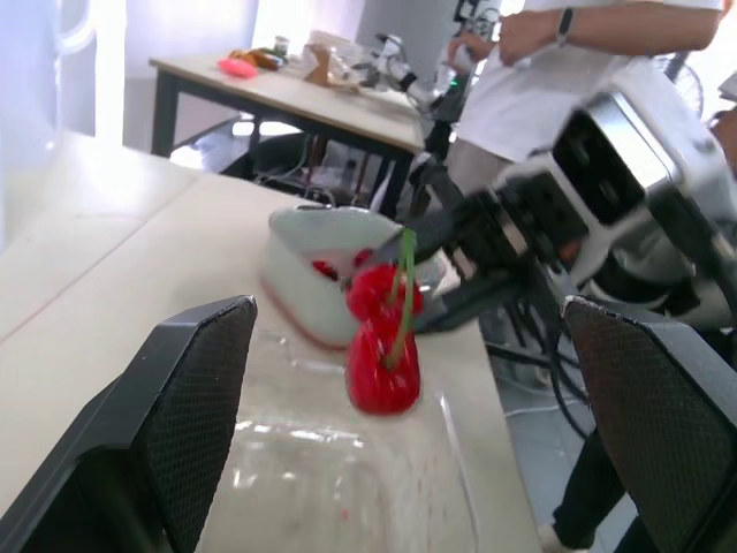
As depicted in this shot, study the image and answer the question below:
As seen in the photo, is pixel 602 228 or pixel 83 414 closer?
pixel 83 414

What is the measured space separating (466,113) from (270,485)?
970 millimetres

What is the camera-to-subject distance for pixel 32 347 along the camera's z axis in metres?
0.316

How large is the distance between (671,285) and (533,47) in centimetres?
79.4

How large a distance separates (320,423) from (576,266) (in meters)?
0.213

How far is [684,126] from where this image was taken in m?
0.147

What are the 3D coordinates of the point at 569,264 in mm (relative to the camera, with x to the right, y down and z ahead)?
(87, -5, 196)

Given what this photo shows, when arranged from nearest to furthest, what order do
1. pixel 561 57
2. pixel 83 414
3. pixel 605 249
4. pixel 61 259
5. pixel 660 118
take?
pixel 83 414, pixel 660 118, pixel 605 249, pixel 61 259, pixel 561 57

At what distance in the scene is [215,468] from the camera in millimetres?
76

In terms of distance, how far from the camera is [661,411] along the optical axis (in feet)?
0.226

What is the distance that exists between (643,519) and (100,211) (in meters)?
0.555

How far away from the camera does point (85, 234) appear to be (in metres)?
0.452

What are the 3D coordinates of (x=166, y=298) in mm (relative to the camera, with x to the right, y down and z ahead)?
(-180, 20, 402)

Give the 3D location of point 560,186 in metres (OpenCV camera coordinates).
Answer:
(0.079, -0.037, 0.187)

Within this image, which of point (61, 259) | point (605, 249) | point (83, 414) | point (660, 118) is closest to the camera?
point (83, 414)

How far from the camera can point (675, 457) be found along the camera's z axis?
0.066m

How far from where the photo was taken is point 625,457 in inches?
3.05

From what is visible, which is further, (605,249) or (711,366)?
(605,249)

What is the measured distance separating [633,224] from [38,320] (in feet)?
1.284

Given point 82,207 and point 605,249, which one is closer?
point 605,249

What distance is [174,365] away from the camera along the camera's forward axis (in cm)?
6.5

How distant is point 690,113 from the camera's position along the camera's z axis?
15.1cm

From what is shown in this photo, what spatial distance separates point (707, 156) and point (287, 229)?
0.373 m
